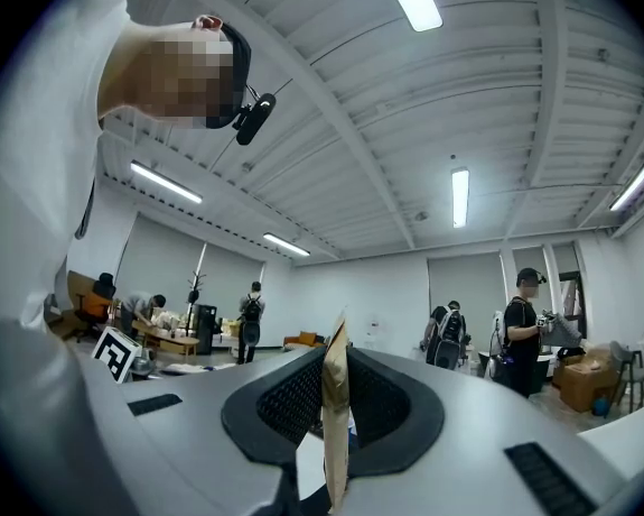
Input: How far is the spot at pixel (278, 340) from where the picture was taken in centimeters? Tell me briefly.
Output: 468 cm from the camera.
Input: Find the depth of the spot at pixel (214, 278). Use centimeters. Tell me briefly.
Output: I'd estimate 385 cm.
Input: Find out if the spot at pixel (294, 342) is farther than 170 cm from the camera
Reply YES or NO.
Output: YES
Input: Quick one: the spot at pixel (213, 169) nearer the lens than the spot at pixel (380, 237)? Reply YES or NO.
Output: YES
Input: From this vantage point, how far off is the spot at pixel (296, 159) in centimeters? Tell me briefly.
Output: Maybe 186 cm.
